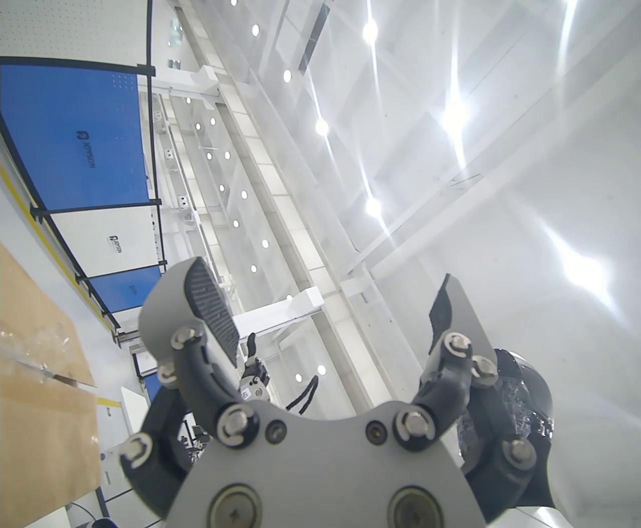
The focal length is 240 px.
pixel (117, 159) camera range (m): 2.10
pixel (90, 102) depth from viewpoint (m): 1.63
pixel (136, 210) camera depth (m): 2.67
